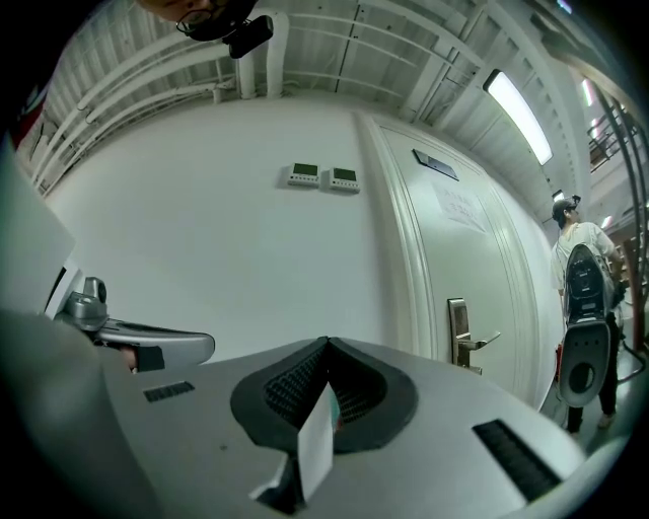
Question: How far away does the spot at 397,290 sit from the point where this was shot? Answer in a sentence.
Answer: That's 12.9 in.

Question: Find the distance between the spot at 310,172 and the spot at 408,176. Tell me briefly.
Answer: roughly 15.2 in

Question: How far off is the spot at 408,176 from whoever took this picture? Tell me briefly.
Answer: 20.1 in from the camera.

Question: How much is the distance from the spot at 415,238 to the spot at 397,290? Tell me briefly.
Answer: roughly 6.8 in

Question: distance camera the spot at 255,212
Answer in a sentence.
Answer: The spot at 255,212 sits about 13.1 in away.

Question: Distance, the spot at 255,212 to the spot at 393,216? Tell me briefly.
Answer: Around 13.6 in, point to point.

Question: Under 7 in from the camera, the spot at 394,231? (Y/N)
Answer: N.

